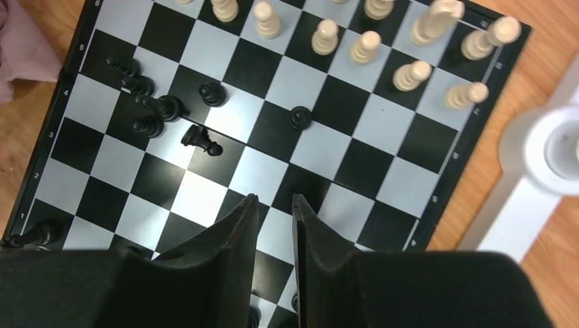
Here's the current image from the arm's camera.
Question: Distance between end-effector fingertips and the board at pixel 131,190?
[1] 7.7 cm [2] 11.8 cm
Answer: 2

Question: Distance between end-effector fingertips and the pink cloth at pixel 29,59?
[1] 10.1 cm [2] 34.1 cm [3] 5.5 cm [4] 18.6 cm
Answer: 4

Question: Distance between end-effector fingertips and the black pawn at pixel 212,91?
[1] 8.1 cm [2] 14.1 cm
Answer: 1

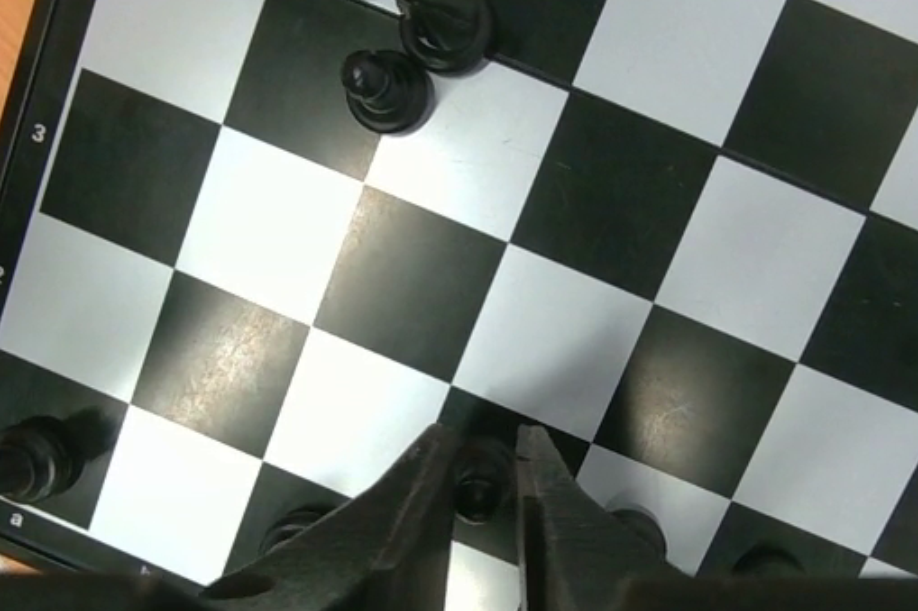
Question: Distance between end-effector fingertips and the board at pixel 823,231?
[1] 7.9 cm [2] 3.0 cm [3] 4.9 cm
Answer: 1

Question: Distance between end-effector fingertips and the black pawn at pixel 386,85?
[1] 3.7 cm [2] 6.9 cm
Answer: 2

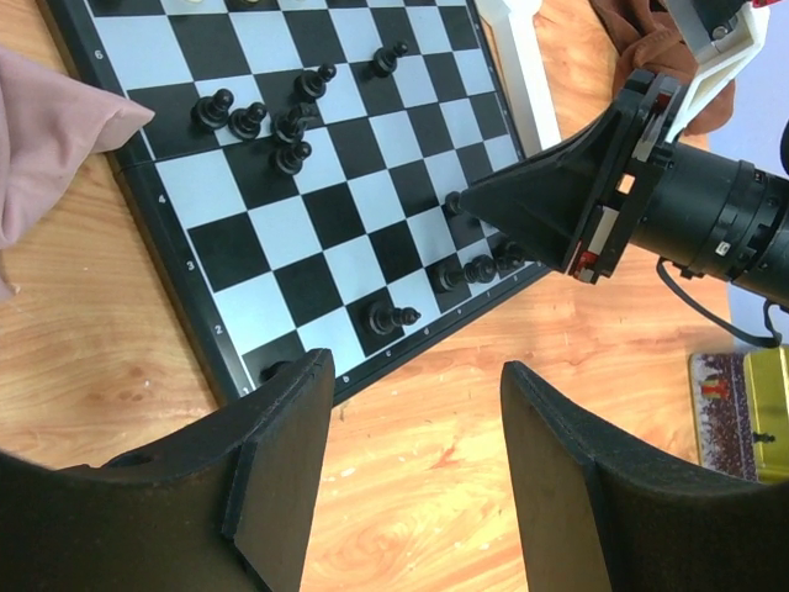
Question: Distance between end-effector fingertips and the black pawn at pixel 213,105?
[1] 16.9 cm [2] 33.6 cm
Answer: 1

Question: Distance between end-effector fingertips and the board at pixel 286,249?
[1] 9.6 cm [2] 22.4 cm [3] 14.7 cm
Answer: 3

